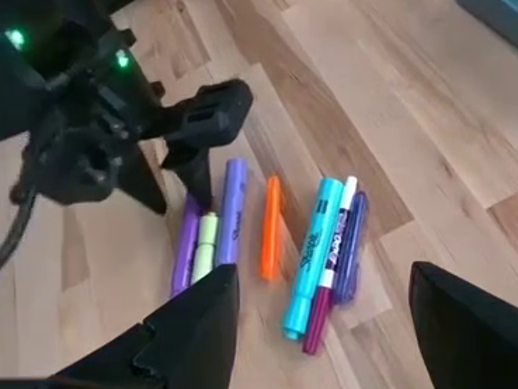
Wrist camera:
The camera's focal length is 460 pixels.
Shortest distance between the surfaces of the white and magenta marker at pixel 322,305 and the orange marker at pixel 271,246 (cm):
3.7 cm
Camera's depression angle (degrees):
54°
